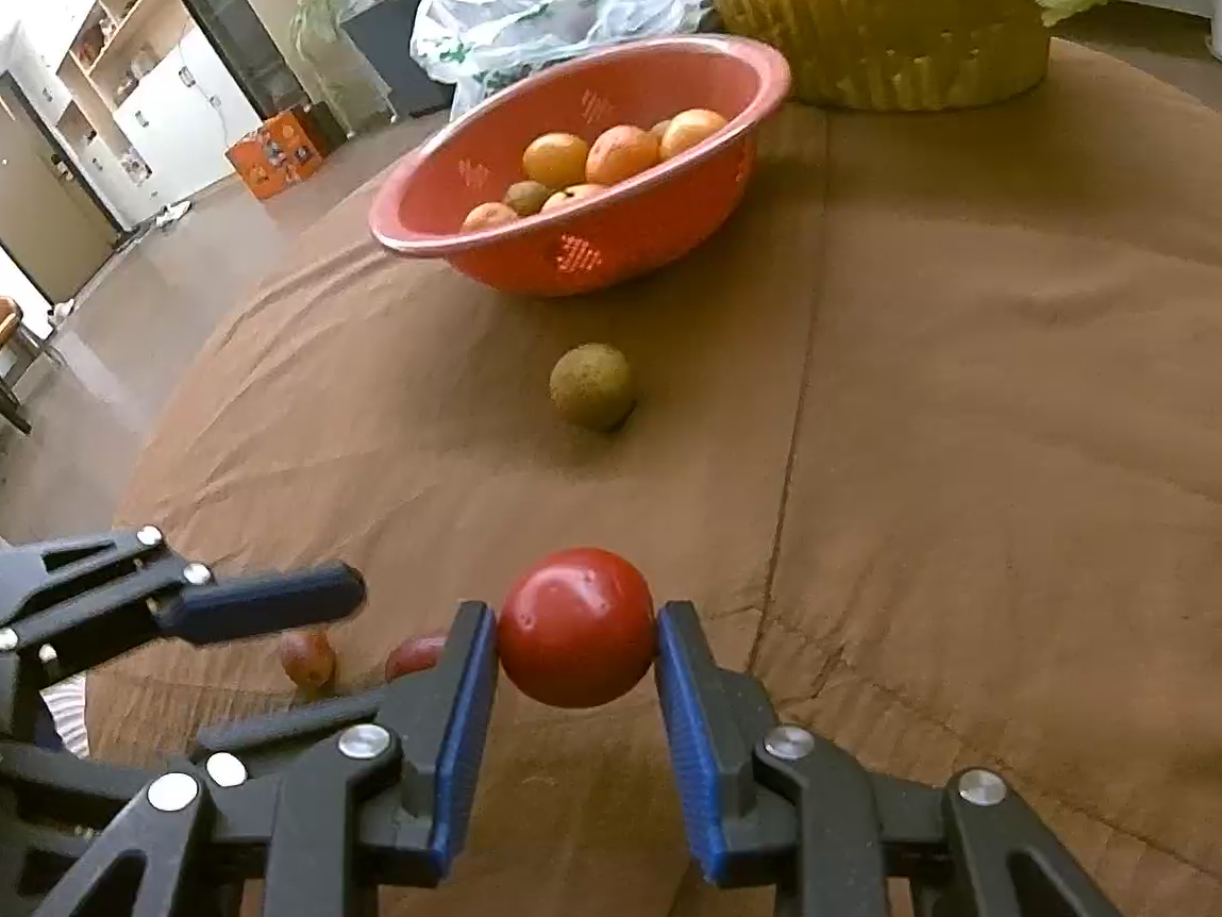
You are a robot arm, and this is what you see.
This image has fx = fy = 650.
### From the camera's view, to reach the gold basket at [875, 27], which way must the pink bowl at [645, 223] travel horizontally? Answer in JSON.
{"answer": "right"}

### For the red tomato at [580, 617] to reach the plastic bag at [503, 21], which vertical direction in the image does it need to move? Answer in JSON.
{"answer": "up"}

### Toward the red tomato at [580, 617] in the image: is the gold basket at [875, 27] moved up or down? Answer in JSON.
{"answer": "down"}

